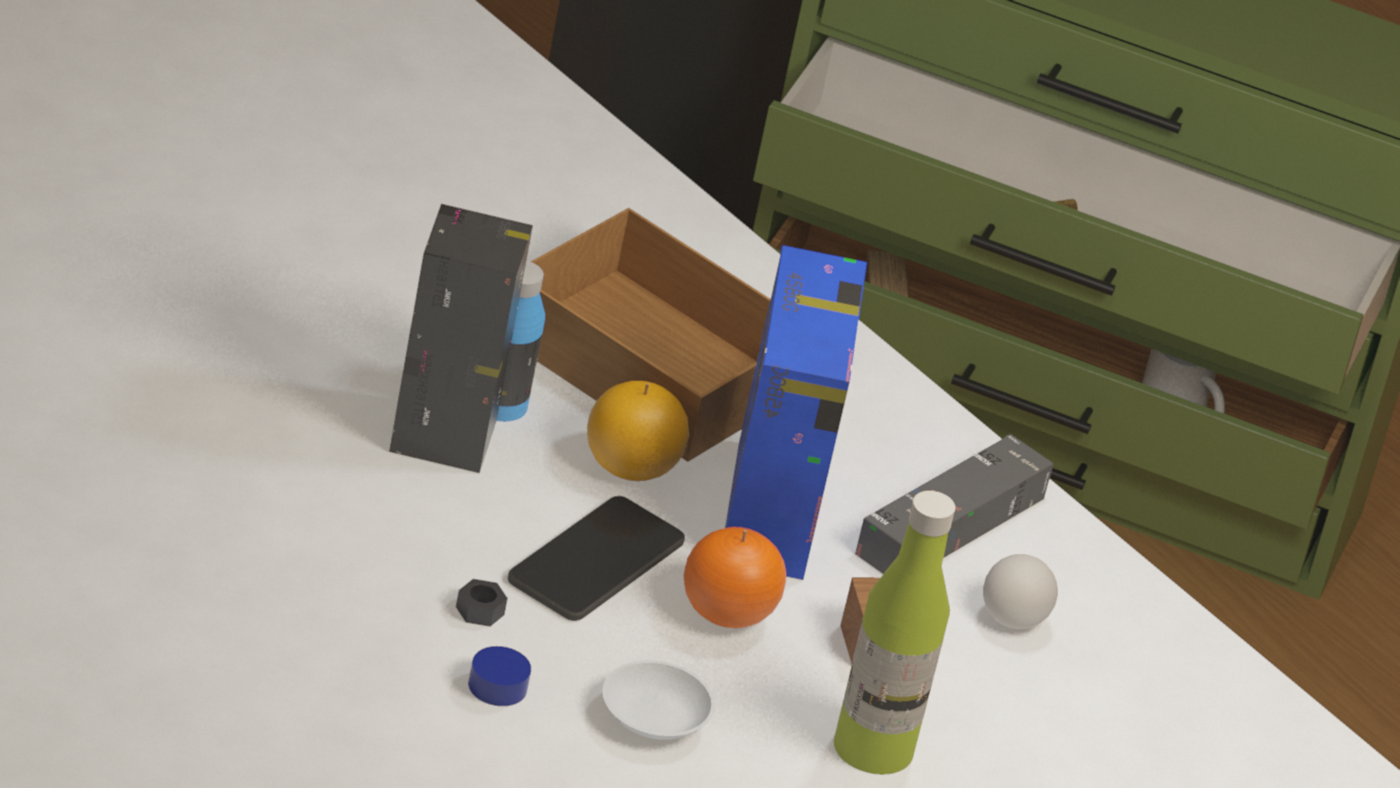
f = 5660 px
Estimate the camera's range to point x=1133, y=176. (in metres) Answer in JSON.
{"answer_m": 5.59}
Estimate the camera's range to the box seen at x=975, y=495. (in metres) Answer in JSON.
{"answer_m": 4.35}
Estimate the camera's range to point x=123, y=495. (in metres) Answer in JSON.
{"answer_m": 4.23}
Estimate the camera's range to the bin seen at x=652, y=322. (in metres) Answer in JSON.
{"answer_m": 4.51}
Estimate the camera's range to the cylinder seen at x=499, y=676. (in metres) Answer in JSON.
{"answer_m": 4.11}
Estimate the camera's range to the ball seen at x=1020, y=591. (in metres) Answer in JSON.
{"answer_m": 4.25}
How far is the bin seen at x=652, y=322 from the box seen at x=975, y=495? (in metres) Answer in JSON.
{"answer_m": 0.33}
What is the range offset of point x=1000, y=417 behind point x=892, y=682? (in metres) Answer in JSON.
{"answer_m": 1.69}
